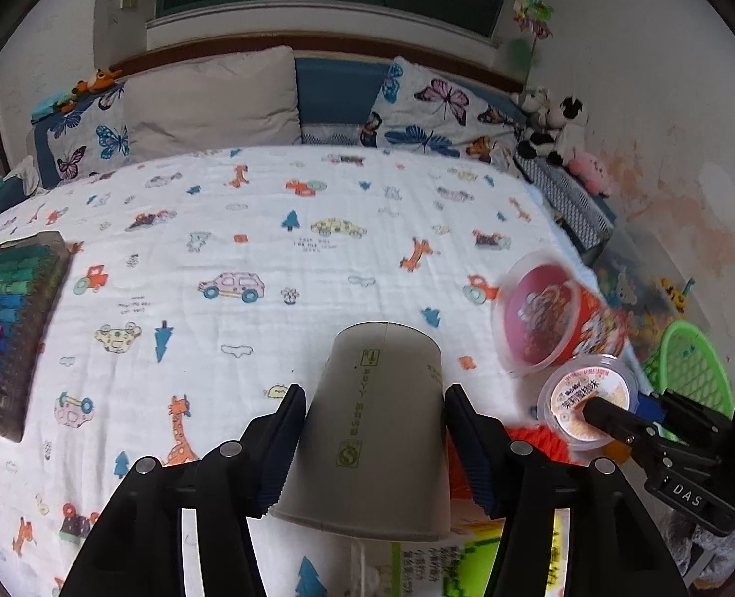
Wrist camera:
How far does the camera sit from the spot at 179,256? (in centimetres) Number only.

22.9

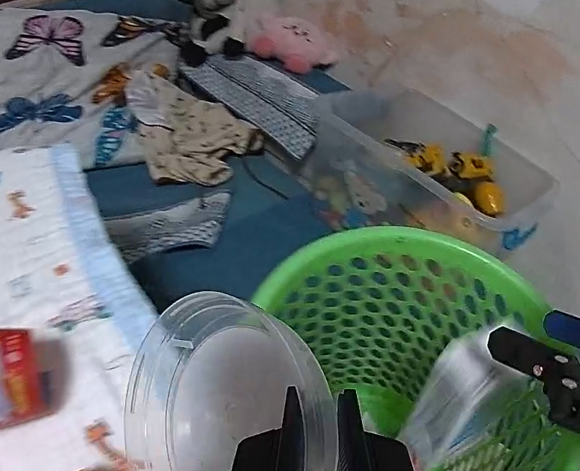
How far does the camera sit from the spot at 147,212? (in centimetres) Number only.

88.2

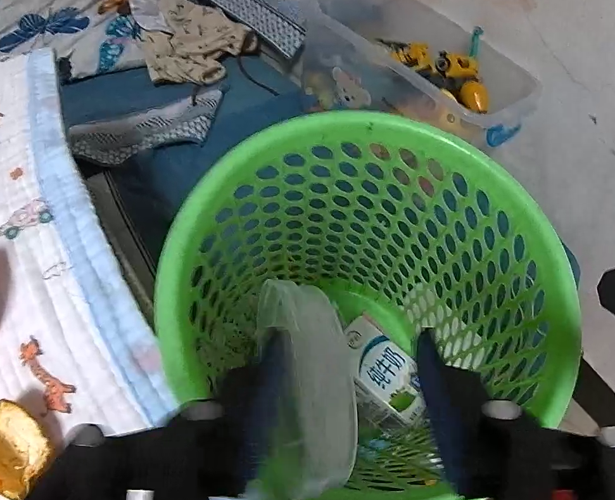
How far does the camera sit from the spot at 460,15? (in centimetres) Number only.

69.1

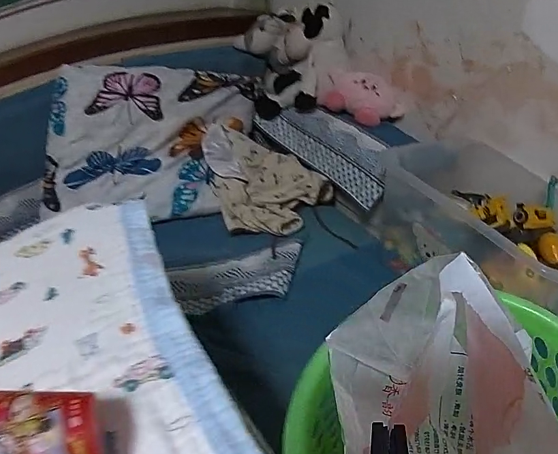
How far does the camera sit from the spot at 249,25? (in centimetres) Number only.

151.5

